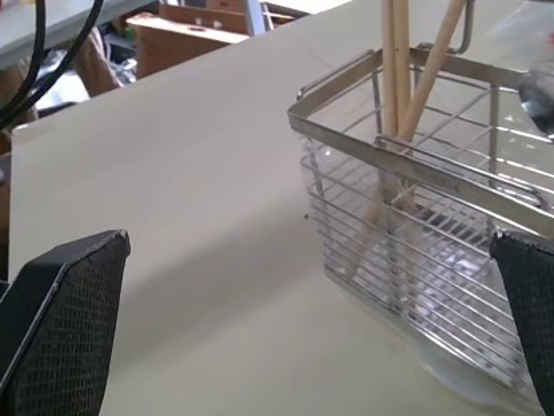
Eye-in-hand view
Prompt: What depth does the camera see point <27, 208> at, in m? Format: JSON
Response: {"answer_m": 0.542}

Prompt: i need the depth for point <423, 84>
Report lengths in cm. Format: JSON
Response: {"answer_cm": 28.1}

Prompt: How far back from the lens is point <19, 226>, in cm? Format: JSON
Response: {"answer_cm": 51.5}

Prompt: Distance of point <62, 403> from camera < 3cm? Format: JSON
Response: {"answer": false}

